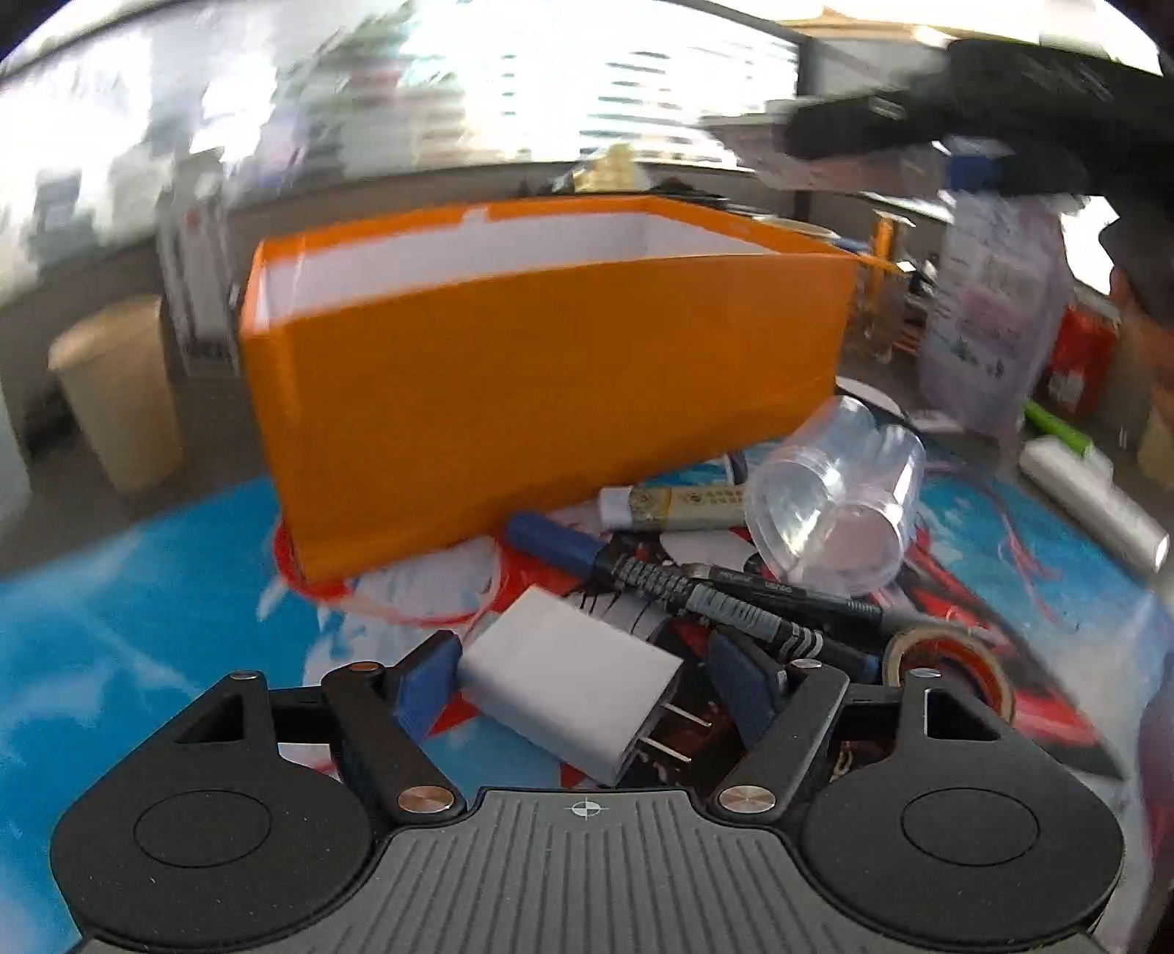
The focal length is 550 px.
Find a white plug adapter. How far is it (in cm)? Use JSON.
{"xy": [569, 680], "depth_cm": 13.0}
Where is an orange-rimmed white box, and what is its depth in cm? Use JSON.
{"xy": [450, 369], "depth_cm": 16.6}
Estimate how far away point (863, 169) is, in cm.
11.8
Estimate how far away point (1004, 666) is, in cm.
16.2
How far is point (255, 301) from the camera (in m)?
0.170
